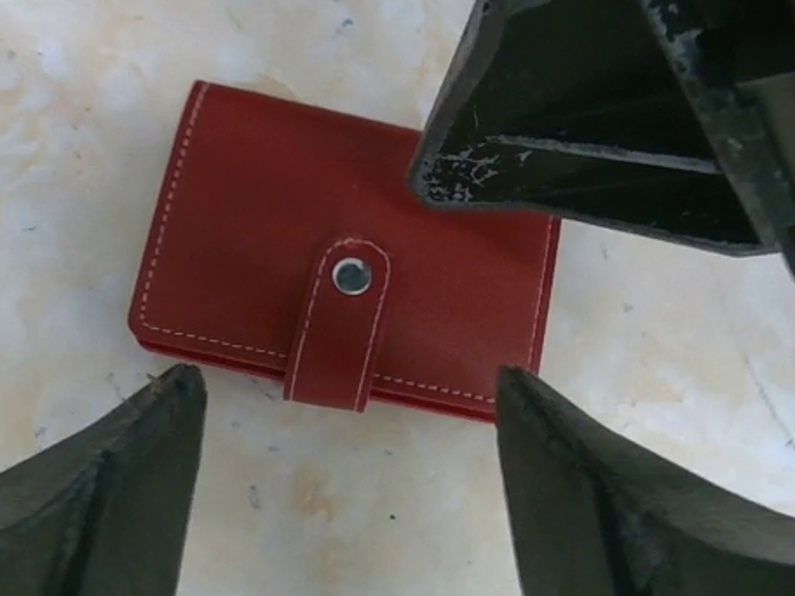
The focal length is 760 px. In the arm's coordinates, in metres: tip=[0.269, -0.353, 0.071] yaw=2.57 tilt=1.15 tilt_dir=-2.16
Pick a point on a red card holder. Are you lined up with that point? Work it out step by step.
Red card holder: at (353, 293)
Going straight down, the gripper lands at: (340, 411)
Error right in the picture ≈ 0.003 m
Error up in the picture ≈ 0.028 m
Picture right, in the arm's axes = (cos(yaw), sin(yaw)) = (cos(2.57), sin(2.57)) = (-0.841, 0.541)
Picture up, in the arm's axes = (-sin(yaw), cos(yaw)) = (-0.541, -0.841)
Move = error right × picture right + error up × picture up = 0.003 × (-0.841, 0.541) + 0.028 × (-0.541, -0.841) = (-0.018, -0.022) m
Goal = tip + move = (0.269, -0.353) + (-0.018, -0.022) = (0.251, -0.375) m
Length of the move = √((-0.018)² + (-0.022)²) = 0.028 m
Lined up (within 0.02 m)? 0.028 ≥ 0.02, so no
